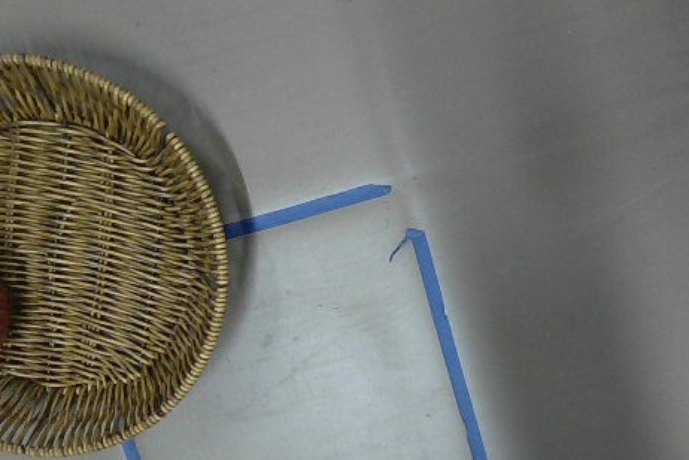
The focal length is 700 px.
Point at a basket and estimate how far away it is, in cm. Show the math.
Pixel: (87, 205)
Edges: (93, 75), (93, 450)
Apparent span = 450 - 75 = 375 px
Physical span ≈ 22.7 cm
Distance from the camera = focal length * physical span / apparent span = 700 * 22.7 / 375 = 42.4 cm
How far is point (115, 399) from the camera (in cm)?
45.6
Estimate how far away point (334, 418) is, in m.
0.47
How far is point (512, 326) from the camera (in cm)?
46.3
